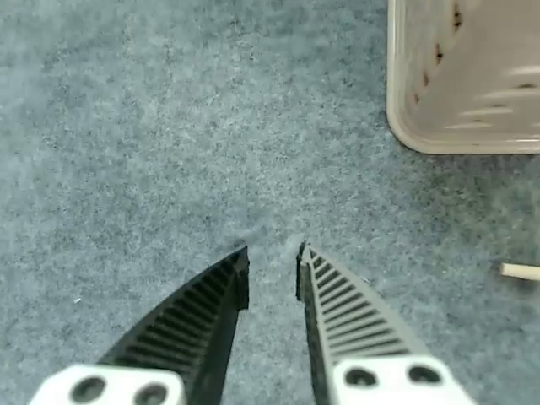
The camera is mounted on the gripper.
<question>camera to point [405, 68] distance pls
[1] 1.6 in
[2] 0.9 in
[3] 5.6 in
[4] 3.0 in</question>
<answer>3</answer>
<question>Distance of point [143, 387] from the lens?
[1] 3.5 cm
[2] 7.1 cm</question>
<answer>2</answer>
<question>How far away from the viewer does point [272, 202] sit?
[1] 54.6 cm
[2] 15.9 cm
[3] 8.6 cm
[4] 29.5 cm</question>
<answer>2</answer>
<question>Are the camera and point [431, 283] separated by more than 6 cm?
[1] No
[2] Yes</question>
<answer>2</answer>
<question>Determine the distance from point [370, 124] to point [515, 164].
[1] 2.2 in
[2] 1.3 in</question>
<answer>1</answer>
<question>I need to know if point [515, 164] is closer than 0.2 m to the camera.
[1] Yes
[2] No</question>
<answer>1</answer>
